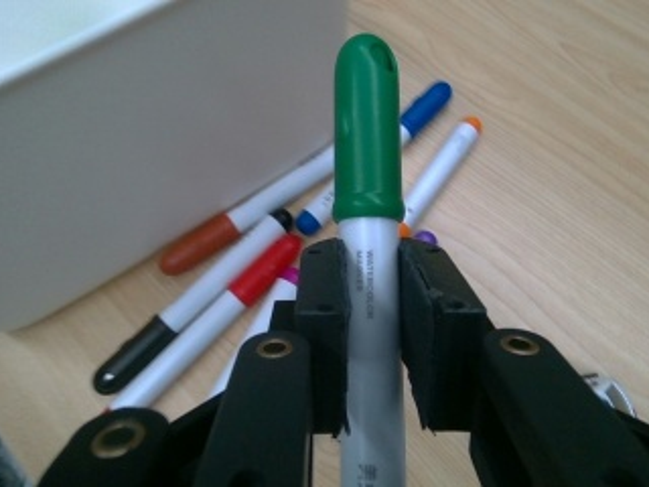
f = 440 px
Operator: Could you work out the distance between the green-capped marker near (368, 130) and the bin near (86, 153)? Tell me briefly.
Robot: Straight line: 107 mm.
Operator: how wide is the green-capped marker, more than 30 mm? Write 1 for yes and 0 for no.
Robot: 0
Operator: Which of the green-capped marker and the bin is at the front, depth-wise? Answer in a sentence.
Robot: Pretty sure it's the green-capped marker.
